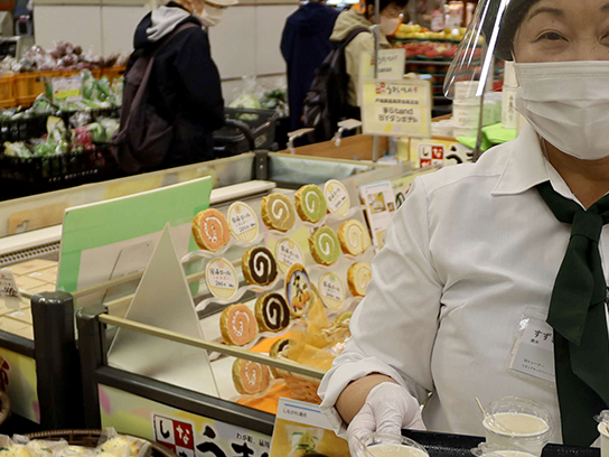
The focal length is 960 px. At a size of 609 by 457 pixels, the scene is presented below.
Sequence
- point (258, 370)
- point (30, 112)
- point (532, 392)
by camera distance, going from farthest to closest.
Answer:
point (30, 112) > point (258, 370) > point (532, 392)

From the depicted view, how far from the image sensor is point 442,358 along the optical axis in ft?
4.63

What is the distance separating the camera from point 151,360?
2311mm

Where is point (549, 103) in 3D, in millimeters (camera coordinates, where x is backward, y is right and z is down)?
(-1312, 326, -166)

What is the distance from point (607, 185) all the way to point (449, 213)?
0.22 m

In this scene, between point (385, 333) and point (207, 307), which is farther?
point (207, 307)

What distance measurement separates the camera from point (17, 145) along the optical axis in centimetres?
570

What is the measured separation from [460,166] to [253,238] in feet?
4.62

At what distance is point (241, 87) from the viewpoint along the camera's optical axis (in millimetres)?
8239

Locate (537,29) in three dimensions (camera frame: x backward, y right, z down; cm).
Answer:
(-132, 31, -27)

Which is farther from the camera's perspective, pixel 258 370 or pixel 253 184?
pixel 253 184

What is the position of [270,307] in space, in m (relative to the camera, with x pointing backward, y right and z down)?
(-2.60, -0.09, 0.21)

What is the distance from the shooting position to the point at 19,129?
5.82 metres

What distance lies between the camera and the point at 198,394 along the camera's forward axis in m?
2.18

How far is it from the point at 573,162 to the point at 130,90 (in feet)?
12.3

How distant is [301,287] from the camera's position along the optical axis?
8.89ft

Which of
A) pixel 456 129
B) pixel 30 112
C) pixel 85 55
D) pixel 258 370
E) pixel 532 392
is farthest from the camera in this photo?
pixel 85 55

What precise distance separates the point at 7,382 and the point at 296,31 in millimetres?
4824

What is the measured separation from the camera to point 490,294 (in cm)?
135

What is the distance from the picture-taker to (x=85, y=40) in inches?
331

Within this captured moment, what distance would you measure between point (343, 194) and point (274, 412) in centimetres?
109

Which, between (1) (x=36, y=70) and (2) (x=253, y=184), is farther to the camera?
(1) (x=36, y=70)

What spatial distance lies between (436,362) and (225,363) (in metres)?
1.18
